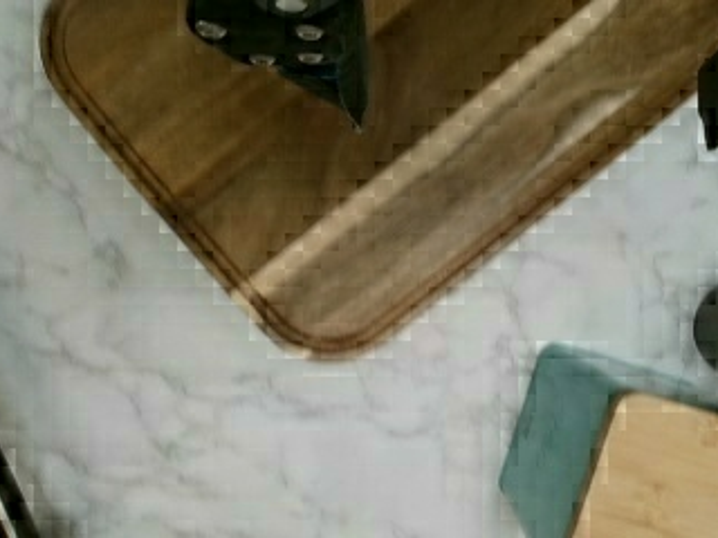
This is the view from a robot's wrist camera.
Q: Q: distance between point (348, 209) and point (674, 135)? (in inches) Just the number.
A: 8.7
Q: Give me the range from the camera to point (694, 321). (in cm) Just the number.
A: 45.8
